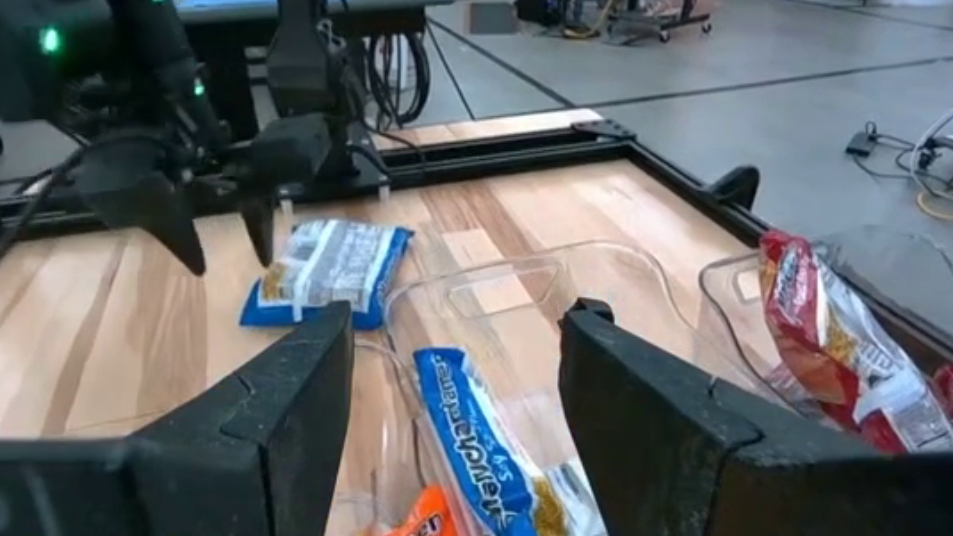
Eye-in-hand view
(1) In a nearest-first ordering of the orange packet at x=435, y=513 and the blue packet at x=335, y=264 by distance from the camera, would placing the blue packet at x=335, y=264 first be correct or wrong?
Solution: wrong
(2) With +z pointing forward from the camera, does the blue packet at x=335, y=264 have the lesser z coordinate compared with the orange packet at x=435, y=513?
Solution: no
